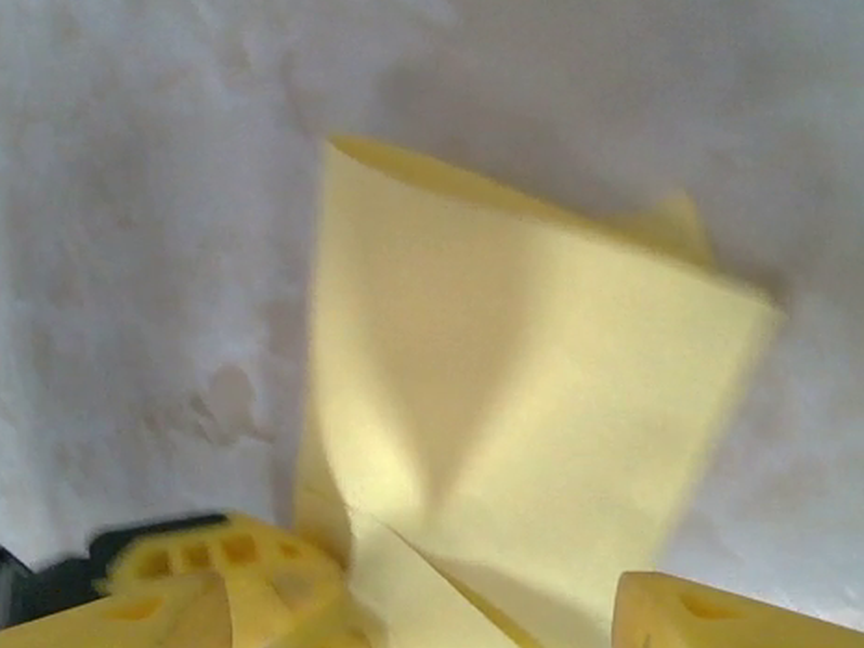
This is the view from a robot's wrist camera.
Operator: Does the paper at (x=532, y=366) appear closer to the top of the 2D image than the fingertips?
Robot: Yes.
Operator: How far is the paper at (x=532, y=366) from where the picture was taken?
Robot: Roughly 15.9cm from the viewpoint.
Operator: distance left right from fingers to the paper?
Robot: Estimate: 2.4cm to the right.
